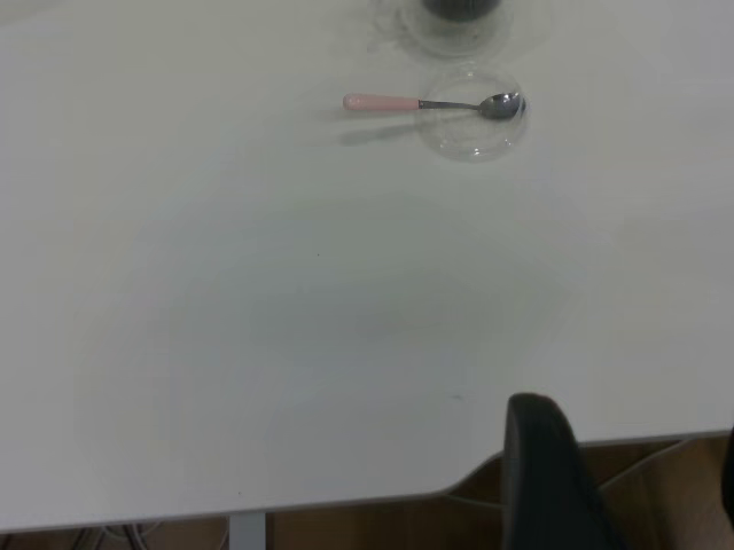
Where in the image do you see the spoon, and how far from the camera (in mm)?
(424, 103), 572 mm

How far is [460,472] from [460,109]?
0.289m

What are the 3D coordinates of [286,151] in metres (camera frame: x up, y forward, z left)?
(0.106, 0.562, 0.071)

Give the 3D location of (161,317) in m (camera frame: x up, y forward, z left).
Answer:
(-0.025, 0.508, 0.154)

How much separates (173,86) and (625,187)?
375 millimetres

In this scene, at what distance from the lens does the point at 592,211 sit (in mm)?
530

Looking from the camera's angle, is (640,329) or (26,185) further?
(26,185)

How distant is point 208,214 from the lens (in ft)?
1.775

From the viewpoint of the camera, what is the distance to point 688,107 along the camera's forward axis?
56.4cm

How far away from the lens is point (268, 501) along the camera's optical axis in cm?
45.4

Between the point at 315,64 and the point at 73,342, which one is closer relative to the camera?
the point at 73,342

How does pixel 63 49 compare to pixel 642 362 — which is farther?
pixel 63 49

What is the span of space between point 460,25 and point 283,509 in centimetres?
40.4

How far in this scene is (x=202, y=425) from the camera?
1.558 feet

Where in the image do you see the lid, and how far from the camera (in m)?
[473, 120], 0.566 m

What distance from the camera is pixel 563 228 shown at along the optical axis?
20.66 inches

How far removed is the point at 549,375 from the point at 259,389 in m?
0.199

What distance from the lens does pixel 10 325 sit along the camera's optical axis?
51.0 cm

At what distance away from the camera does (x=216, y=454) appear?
18.38 inches
